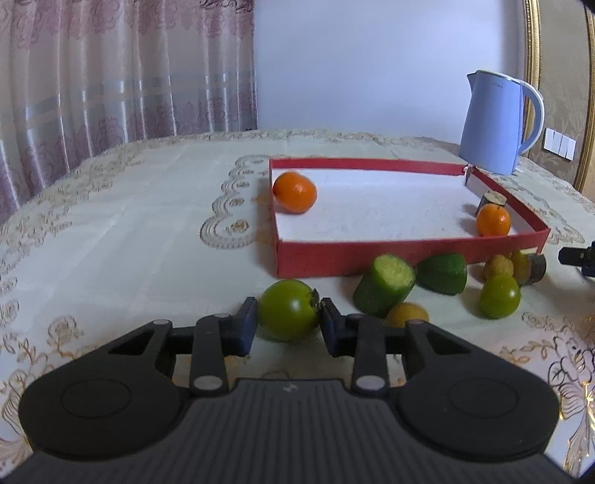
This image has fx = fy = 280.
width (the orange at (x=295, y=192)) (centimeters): 4.5
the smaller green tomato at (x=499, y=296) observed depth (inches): 6.0
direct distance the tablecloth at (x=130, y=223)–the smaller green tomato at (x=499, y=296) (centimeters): 35.0
